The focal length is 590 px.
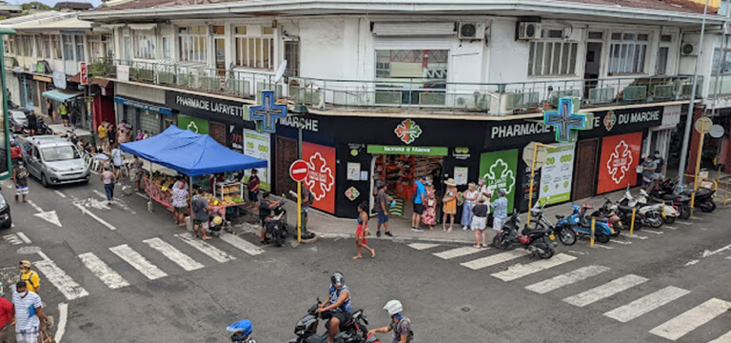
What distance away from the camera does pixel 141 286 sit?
529 inches

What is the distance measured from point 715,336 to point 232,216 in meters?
13.9

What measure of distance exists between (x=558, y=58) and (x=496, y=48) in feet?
11.6

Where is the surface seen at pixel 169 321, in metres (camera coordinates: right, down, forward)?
(-3.85, 2.95, 11.63)

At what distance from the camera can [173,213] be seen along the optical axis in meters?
19.5

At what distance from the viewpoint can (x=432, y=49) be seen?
18125mm

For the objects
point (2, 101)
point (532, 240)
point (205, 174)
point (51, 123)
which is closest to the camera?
point (2, 101)

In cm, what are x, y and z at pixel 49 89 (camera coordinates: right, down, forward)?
(-2275, -594, 4266)

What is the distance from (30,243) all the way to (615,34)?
20.7 m

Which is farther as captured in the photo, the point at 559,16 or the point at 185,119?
the point at 185,119

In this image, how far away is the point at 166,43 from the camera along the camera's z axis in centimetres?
2780

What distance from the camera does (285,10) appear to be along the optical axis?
18.4 metres

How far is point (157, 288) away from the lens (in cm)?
1333

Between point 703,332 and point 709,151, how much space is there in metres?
21.4

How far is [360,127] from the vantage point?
1819 centimetres

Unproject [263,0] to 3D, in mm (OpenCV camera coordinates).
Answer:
(-3203, -5348, 18516)

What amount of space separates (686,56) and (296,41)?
1611 cm

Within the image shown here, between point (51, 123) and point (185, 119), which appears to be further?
point (51, 123)

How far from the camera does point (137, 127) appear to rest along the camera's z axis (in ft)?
104

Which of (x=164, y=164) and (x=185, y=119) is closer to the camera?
(x=164, y=164)

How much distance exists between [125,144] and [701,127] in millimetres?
20954

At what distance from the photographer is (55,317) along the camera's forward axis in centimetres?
1177

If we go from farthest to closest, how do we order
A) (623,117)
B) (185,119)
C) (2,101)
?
(185,119) → (623,117) → (2,101)
